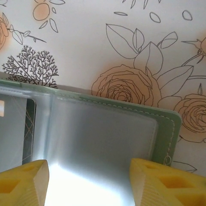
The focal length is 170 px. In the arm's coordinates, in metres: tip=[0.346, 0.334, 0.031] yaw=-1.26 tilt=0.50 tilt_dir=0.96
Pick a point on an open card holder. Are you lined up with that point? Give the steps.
Open card holder: at (77, 128)
Where the gripper would land: (94, 159)
Offset right in the image ≈ -0.011 m
Offset up in the image ≈ 0.019 m
Image right, in the arm's axes = (cos(yaw), sin(yaw)) = (cos(-1.26), sin(-1.26)) = (0.306, -0.952)
Image up, in the arm's axes = (-sin(yaw), cos(yaw)) = (0.952, 0.306)
Move = offset right · image right + offset up · image up = -0.011 · (0.306, -0.952) + 0.019 · (0.952, 0.306) = (0.015, 0.016) m
Target = tip + move = (0.346, 0.334) + (0.015, 0.016) = (0.361, 0.350) m
Distance to move = √(0.015² + 0.016²) = 0.022 m
Lined up (within 0.02 m)? 0.022 ≥ 0.02, so no
